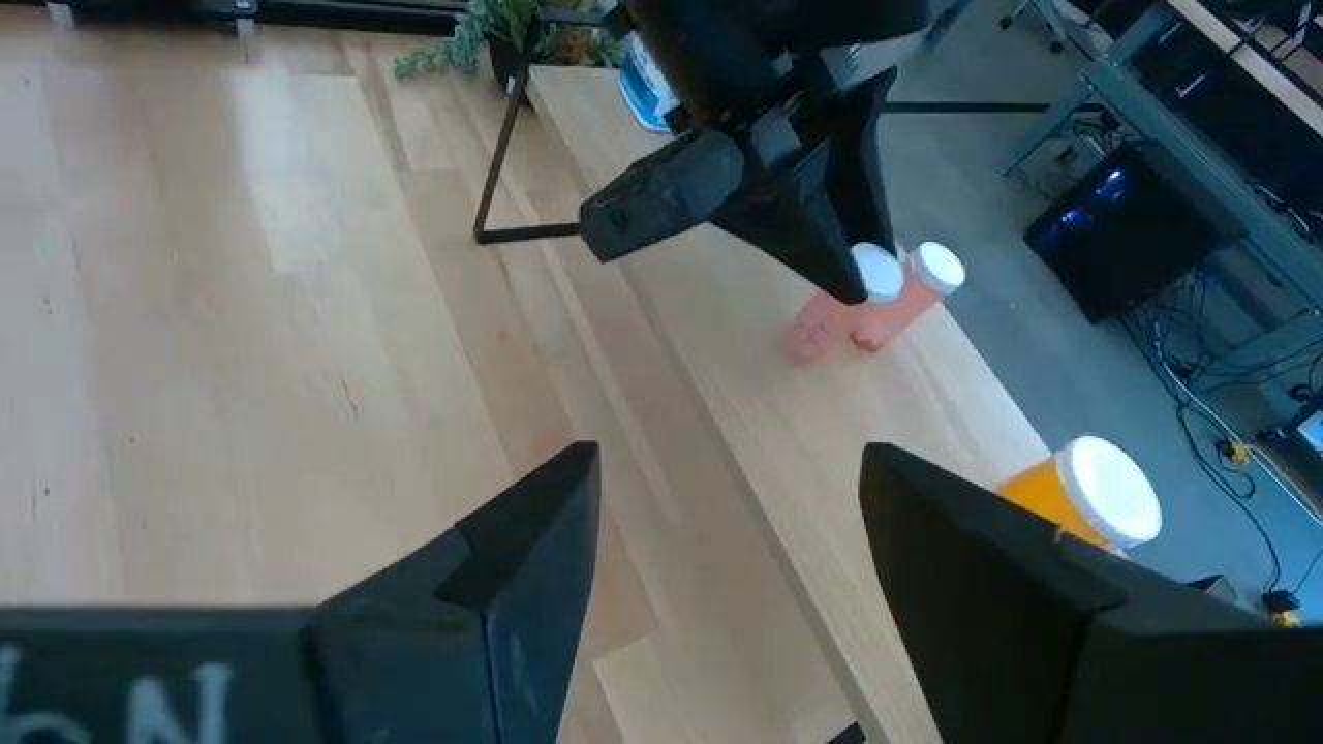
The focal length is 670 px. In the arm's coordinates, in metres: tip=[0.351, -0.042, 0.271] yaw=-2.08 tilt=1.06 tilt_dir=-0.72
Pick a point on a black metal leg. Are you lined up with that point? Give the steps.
Black metal leg: at (540, 228)
Going straight down, the gripper lands at: (474, 739)
Gap right in the picture ≈ -0.010 m, ignoring height (the point only appears right of the landing spot because of the viewpoint)
Gap up in the picture ≈ 0.347 m
Picture right, in the arm's axes = (cos(yaw), sin(yaw)) = (cos(-2.08), sin(-2.08)) = (-0.487, -0.873)
Picture up, in the arm's axes = (-sin(yaw), cos(yaw)) = (0.873, -0.487)
Move = gap right * picture right + gap up * picture up = -0.010 * (-0.487, -0.873) + 0.347 * (0.873, -0.487) = (0.308, -0.160) m
Target = tip + move = (0.351, -0.042) + (0.308, -0.160) = (0.659, -0.202) m
Distance to move = sqrt(0.308^2 + (-0.160)^2) = 0.347 m
Lined up (within 0.02 m)? 0.347 >= 0.02, so no
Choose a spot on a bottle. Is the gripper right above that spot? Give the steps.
Bottle: at (935, 269)
Going straight down, the gripper lands at: (474, 739)
Gap right in the picture ≈ 0.154 m
Gap up in the picture ≈ 0.173 m
Picture right, in the arm's axes = (cos(yaw), sin(yaw)) = (cos(-2.08), sin(-2.08)) = (-0.487, -0.873)
Picture up, in the arm's axes = (-sin(yaw), cos(yaw)) = (0.873, -0.487)
Move = gap right * picture right + gap up * picture up = 0.154 * (-0.487, -0.873) + 0.173 * (0.873, -0.487) = (0.076, -0.219) m
Target = tip + move = (0.351, -0.042) + (0.076, -0.219) = (0.427, -0.261) m
Distance to move = sqrt(0.076^2 + (-0.219)^2) = 0.232 m
Lined up (within 0.02 m)? 0.232 >= 0.02, so no
